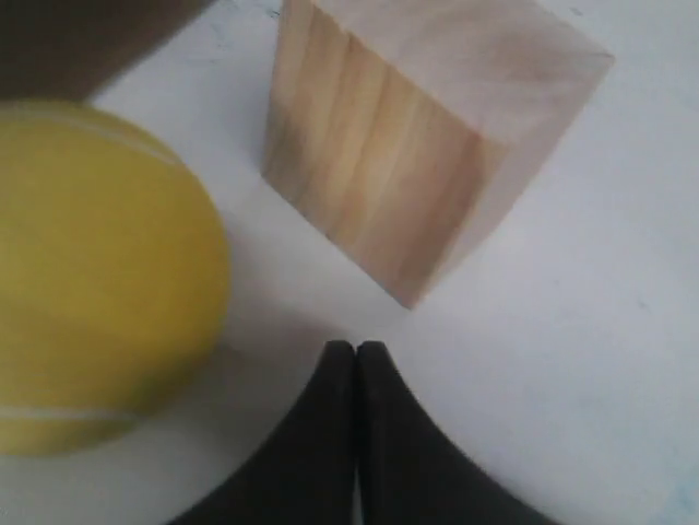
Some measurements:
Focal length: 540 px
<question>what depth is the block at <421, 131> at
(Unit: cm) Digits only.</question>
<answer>11.0</answer>
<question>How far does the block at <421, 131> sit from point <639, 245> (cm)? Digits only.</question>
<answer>12.0</answer>
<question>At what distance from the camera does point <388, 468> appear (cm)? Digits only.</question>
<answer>7.1</answer>
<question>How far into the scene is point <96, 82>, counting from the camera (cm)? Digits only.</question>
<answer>16.9</answer>
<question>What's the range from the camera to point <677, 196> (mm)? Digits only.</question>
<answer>212</answer>
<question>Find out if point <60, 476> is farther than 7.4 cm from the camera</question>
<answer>yes</answer>
